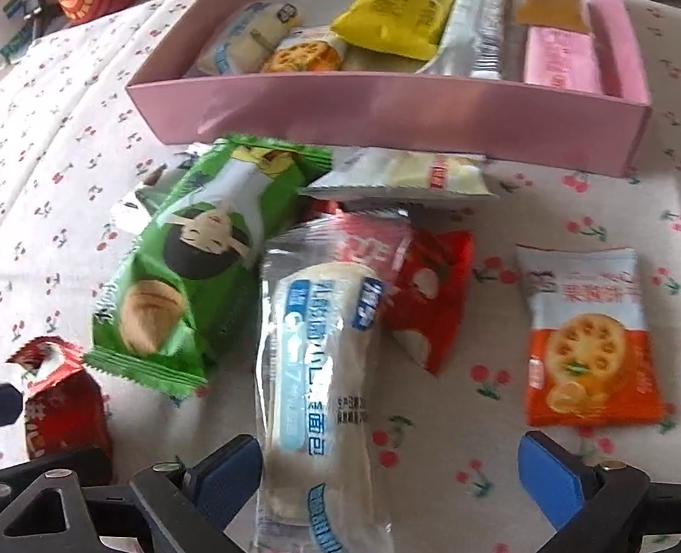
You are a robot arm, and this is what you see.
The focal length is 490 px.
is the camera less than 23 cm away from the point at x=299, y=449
yes
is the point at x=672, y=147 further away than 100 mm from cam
yes
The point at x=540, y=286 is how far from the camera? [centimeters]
16.9
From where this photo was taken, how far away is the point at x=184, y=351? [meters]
0.158
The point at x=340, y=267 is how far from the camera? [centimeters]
15.4
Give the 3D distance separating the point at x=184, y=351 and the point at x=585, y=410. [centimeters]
13.5
